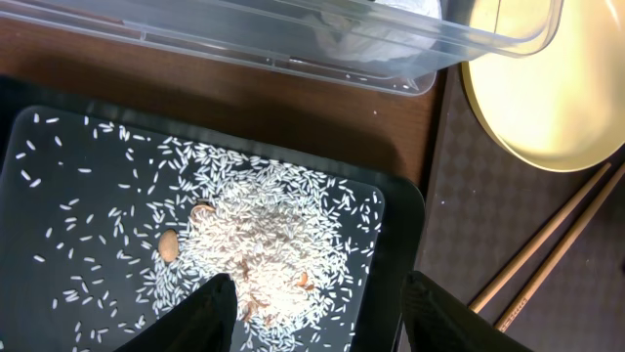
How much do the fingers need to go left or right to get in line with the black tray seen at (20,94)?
left: 6.4 inches
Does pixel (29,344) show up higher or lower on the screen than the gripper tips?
lower
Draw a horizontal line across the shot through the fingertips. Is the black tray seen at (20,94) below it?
no
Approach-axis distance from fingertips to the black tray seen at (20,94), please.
4.2 inches
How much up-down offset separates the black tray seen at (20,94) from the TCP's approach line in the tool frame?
up: 1.4 inches
